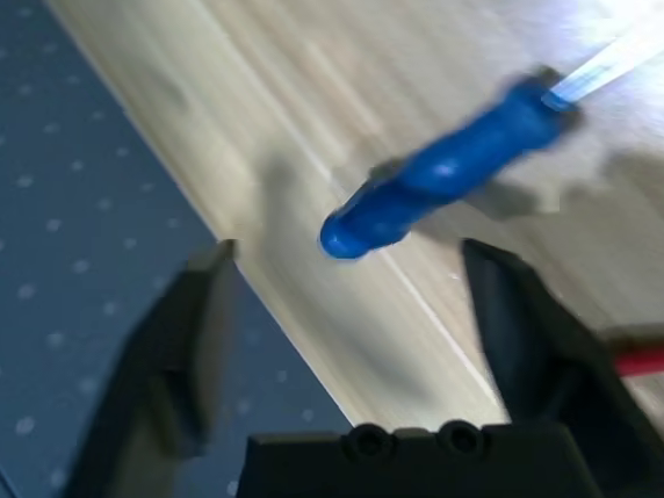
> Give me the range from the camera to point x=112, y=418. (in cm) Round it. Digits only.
7
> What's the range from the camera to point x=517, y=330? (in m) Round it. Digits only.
0.10
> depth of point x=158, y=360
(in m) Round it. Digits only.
0.08
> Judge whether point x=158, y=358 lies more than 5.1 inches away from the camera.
No.
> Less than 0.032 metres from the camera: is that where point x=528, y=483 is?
No.
